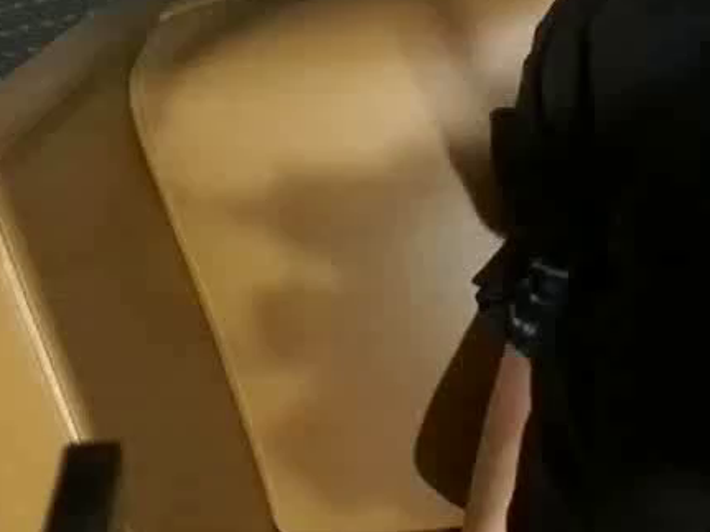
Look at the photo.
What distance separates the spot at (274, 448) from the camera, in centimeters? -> Somewhere near 106.6 centimeters.
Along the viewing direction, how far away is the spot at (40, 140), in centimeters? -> Its depth is about 80.1 centimeters.
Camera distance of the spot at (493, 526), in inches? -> About 33.6 inches.
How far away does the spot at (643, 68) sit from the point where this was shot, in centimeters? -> The spot at (643, 68) sits about 62.0 centimeters away.
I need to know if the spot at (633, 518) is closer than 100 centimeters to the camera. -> yes
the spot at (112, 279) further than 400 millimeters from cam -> yes
